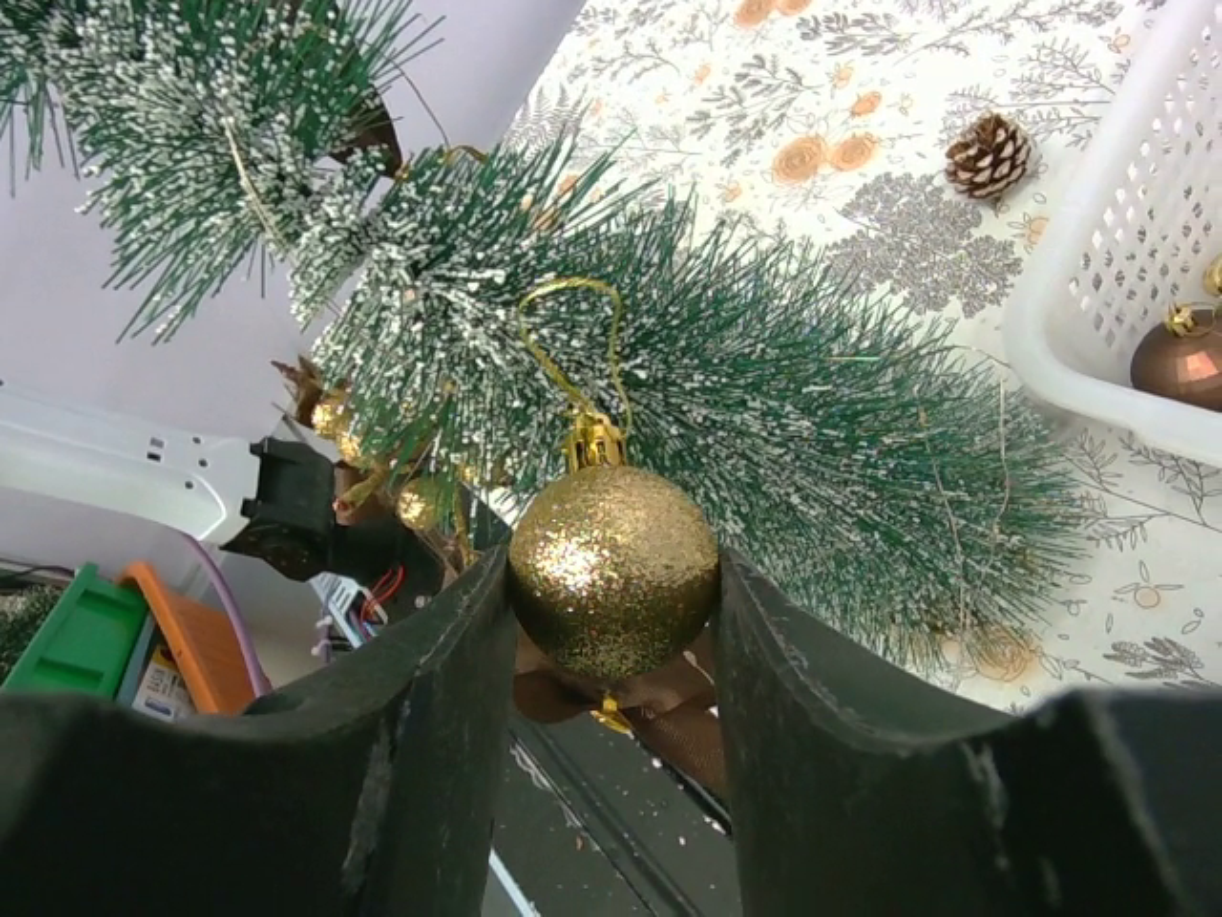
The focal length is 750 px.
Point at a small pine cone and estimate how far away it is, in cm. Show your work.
Location: (990, 153)
Opposite edges: (963, 132), (1014, 184)
Apparent size = √((1014 - 963)² + (184 - 132)²) = 73 px
Real size ≈ 4.0 cm
Depth = focal length · real size / apparent size = 750 · 4.0 / 73 = 41.1 cm
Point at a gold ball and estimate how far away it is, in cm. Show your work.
Location: (613, 553)
Opposite edges: (538, 496), (686, 645)
Apparent size = √((686 - 538)² + (645 - 496)²) = 210 px
Real size ≈ 3.6 cm
Depth = focal length · real size / apparent size = 750 · 3.6 / 210 = 12.9 cm
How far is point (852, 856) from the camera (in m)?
0.061
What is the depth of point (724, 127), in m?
0.583
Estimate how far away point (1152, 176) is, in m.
0.302
